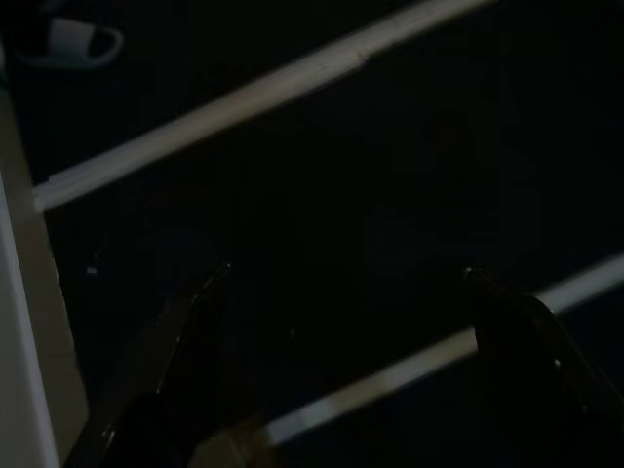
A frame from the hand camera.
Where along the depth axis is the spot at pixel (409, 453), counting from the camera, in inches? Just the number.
16.1

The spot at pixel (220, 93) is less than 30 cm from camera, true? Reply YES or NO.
NO.

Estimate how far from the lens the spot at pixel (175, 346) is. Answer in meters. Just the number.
0.071

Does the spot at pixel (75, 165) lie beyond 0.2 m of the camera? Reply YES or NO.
YES.

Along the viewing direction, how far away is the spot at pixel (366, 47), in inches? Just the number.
22.1

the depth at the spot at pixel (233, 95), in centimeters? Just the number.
55.6

